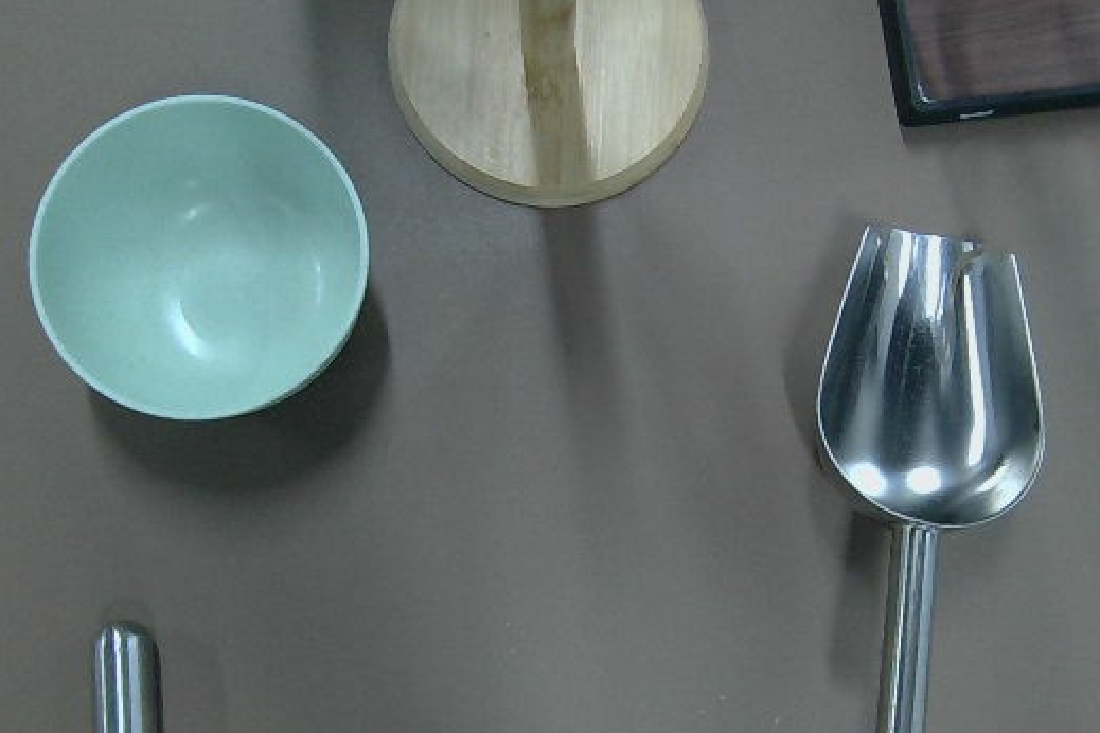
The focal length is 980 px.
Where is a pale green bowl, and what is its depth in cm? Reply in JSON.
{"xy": [200, 242], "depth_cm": 44.2}
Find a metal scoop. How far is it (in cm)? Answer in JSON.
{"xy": [929, 390], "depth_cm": 43.2}
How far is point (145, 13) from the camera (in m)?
0.462
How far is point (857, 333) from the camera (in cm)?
43.3
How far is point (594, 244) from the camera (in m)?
0.458
